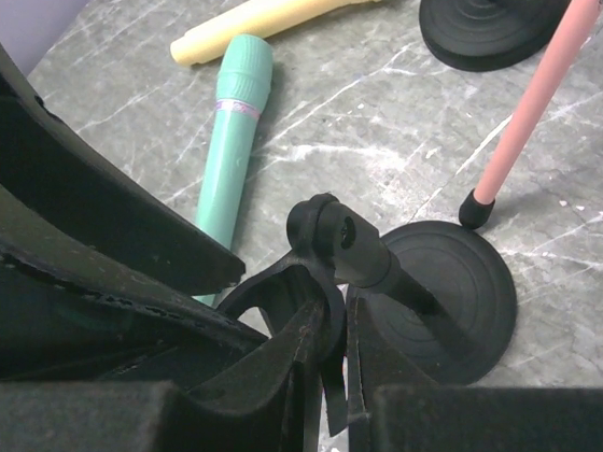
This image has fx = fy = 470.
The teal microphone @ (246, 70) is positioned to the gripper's left.
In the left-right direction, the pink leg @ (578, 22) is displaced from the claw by 4.0 inches to the right.
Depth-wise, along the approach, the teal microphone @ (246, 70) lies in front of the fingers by 10.9 inches.
